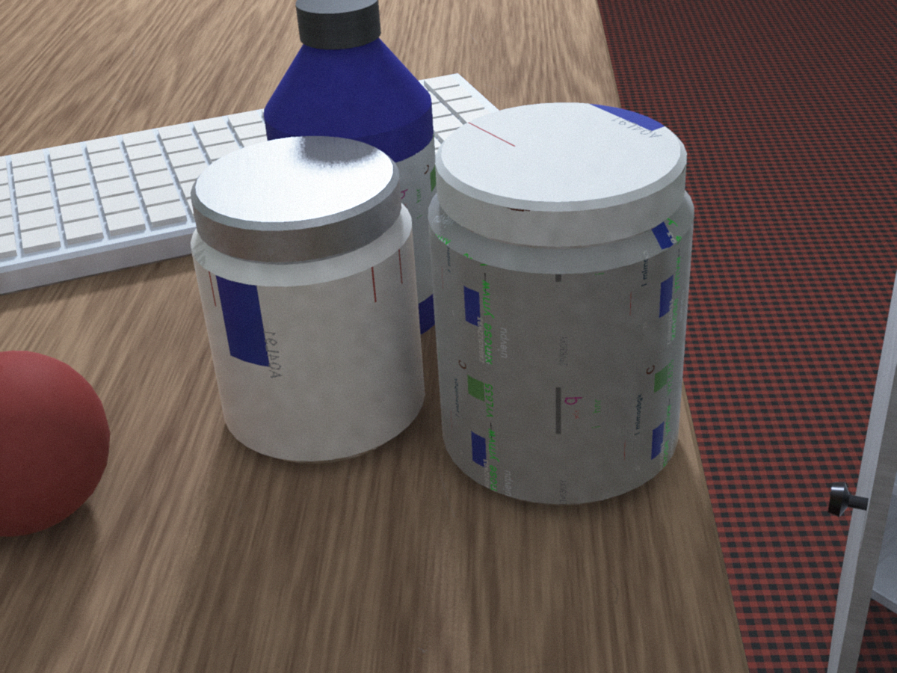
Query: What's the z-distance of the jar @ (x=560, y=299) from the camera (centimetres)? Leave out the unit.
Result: 33.3
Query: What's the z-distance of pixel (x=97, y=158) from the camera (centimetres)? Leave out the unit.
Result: 59.8
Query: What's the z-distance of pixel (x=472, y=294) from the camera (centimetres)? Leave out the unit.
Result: 34.5
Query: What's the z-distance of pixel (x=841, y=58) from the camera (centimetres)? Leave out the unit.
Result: 281.5
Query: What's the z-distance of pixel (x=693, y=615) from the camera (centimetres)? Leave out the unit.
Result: 34.1
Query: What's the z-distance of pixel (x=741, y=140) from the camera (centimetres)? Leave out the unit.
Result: 245.2
